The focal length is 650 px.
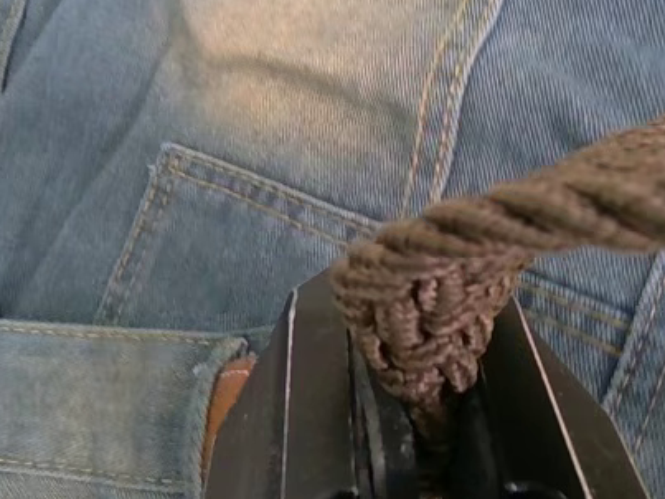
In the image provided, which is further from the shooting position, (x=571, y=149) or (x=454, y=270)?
(x=571, y=149)

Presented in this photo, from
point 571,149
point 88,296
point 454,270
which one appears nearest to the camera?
point 454,270

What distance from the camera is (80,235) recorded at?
0.701 ft

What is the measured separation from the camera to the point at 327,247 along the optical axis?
16.7 centimetres

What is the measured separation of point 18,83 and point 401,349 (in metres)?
0.217

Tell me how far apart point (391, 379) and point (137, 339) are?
5.28 inches

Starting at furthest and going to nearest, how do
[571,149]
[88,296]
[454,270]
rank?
[88,296]
[571,149]
[454,270]

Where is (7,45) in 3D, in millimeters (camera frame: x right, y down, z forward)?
(-122, -77, 243)

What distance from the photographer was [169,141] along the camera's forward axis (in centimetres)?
20.2

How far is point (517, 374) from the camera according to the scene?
0.215ft

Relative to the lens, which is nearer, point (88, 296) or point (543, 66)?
point (543, 66)

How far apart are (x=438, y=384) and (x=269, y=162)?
12.6 centimetres

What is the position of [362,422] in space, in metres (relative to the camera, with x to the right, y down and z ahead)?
(0.003, 0.017, 0.064)

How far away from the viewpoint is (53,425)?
0.181 m

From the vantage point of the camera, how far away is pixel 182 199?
0.193 meters

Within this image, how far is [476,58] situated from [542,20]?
0.018 m

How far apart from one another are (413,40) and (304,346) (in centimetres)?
12.2

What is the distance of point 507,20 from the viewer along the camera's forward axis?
157mm

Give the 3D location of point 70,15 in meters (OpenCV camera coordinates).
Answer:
(-0.094, -0.084, 0.231)

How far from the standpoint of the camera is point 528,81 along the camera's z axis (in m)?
0.151

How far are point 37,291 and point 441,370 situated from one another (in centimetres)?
18.4

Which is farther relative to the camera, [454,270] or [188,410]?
[188,410]

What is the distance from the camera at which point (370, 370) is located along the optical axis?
67 millimetres
